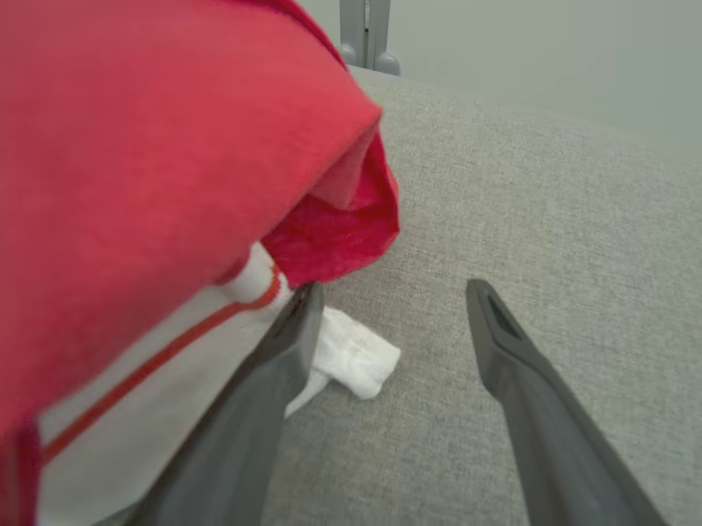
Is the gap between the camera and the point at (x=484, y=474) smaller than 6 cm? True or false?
False
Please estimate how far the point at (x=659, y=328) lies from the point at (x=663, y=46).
51.4 cm
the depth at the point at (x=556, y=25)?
45.8 cm
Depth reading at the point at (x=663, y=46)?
42.9 cm
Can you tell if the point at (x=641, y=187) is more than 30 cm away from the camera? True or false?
False
